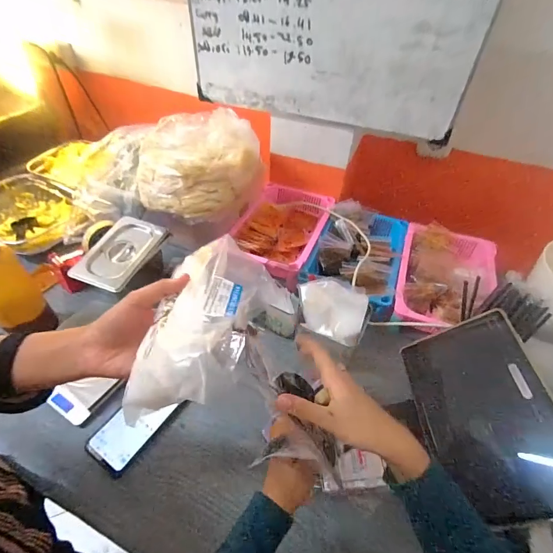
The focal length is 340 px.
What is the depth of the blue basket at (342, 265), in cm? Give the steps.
Endpoints: (407, 223), (370, 306)
Real size ~ 21.2 cm
Size in pixels = sqrt((407 - 370)**2 + (306 - 223)**2) = 91 px
Distance from the camera = focal length * real size / size in pixels = 340 * 21.2 / 91 = 79.2 cm
